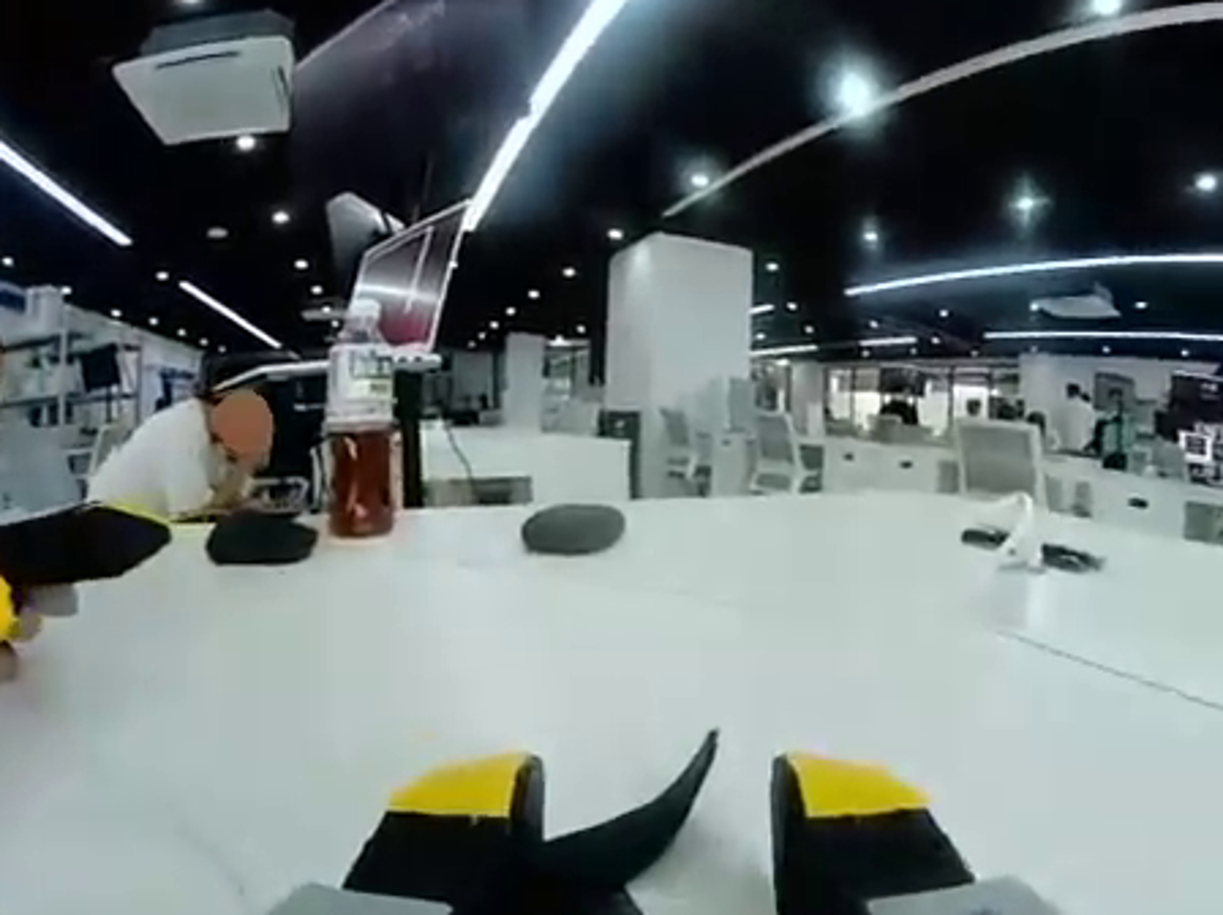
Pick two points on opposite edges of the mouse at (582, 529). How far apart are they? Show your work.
Physical size: about 8.3 cm
Opposite edges: (521, 529), (622, 529)
Size in pixels = 622 - 521 = 101 px
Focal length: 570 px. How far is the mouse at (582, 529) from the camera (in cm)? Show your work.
Distance from the camera = focal length * physical size / size in pixels = 570 * 8.3 / 101 = 46.8 cm
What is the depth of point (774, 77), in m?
2.472
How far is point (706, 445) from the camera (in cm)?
425.3
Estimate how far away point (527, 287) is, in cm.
533.9
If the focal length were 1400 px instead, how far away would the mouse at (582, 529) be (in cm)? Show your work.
Distance from the camera = focal length * physical size / size in pixels = 1400 * 8.3 / 101 = 115.0 cm
